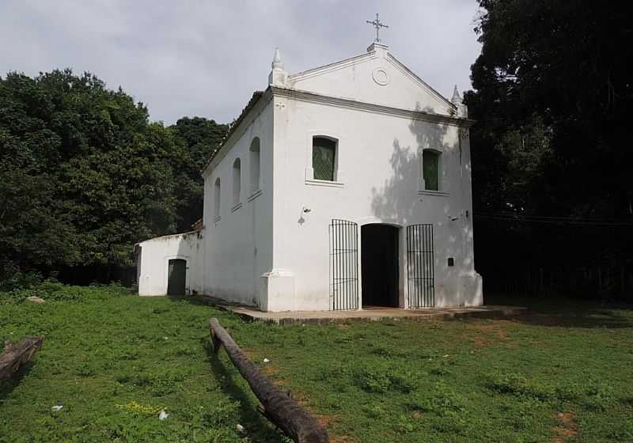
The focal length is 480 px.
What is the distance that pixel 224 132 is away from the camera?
35719mm

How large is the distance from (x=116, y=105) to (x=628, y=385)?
28995 millimetres

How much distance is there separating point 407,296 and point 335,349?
589 centimetres

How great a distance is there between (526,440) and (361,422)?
4.35 feet

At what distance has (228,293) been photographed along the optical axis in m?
16.2

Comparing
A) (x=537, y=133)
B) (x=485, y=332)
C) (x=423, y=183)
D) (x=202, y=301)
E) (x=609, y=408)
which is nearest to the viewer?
(x=609, y=408)

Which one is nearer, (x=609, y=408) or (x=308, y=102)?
(x=609, y=408)

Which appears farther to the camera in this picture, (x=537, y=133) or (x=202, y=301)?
(x=537, y=133)

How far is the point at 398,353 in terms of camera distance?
22.2 ft

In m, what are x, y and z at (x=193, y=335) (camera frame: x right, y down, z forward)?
(-2.23, 2.08, 8.65)

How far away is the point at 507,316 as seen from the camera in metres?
11.8

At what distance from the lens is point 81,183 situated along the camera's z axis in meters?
24.1

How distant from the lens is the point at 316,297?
11.6 meters

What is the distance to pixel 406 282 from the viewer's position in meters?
12.7

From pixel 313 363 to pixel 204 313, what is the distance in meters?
6.09

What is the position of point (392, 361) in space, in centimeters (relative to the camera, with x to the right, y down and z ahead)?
(100, 183, 625)

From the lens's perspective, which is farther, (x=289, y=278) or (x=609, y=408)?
(x=289, y=278)

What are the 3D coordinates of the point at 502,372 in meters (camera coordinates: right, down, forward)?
(2.19, 1.79, 5.63)

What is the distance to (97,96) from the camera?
2806 centimetres

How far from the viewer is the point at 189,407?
4574mm

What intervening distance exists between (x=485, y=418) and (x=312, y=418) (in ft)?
5.97

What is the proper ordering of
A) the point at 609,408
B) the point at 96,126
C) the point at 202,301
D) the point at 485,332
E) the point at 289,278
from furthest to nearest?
the point at 96,126
the point at 202,301
the point at 289,278
the point at 485,332
the point at 609,408

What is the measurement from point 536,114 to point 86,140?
2192 cm
